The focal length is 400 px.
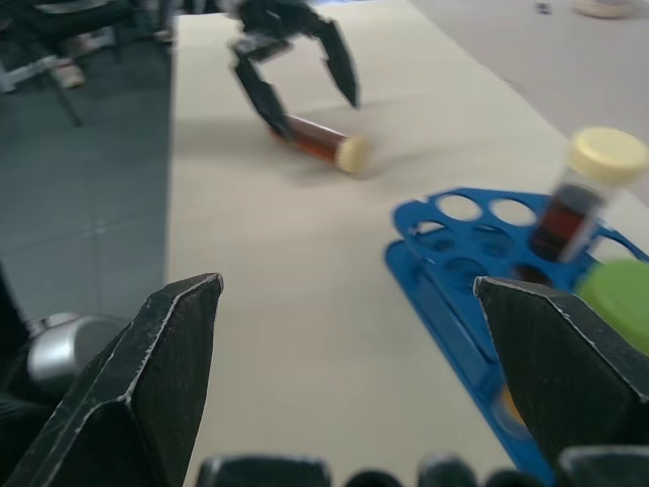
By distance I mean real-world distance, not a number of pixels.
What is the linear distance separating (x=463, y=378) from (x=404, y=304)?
6.3 centimetres

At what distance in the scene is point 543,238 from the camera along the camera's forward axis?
0.231 metres

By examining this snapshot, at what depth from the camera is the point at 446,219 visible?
0.861 feet

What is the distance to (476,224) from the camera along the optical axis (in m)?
0.259

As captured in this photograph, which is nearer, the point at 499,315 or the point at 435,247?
the point at 499,315

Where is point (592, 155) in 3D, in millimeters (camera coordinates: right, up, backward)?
(130, 42, -189)

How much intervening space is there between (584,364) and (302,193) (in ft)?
0.950

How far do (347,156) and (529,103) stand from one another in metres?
0.243

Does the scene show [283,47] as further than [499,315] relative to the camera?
Yes

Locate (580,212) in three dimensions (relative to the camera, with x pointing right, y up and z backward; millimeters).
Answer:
(137, 16, -208)

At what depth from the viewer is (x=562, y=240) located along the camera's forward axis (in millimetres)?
225

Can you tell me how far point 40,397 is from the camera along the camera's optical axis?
34.9 centimetres

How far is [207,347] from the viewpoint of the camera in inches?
3.41

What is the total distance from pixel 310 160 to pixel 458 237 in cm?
16.8

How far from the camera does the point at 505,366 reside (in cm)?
8.9

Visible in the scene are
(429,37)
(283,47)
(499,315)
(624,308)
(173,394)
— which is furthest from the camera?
(429,37)

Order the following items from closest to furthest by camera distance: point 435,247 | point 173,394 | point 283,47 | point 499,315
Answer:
point 173,394 → point 499,315 → point 435,247 → point 283,47

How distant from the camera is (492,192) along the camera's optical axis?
0.276 metres

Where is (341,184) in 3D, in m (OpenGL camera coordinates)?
(0.019, 0.051, -0.348)

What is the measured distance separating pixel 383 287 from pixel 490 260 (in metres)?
0.073

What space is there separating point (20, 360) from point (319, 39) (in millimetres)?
388

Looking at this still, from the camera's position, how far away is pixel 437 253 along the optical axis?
243 mm

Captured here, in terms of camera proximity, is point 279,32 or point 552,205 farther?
point 279,32
